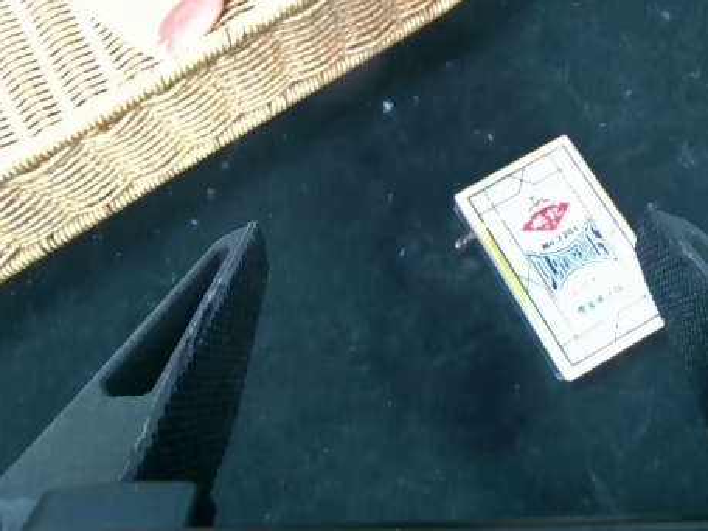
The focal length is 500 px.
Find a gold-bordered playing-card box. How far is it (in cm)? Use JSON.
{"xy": [539, 213], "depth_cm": 22.9}
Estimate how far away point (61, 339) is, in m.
0.247
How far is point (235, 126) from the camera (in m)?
0.258
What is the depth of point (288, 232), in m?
0.253
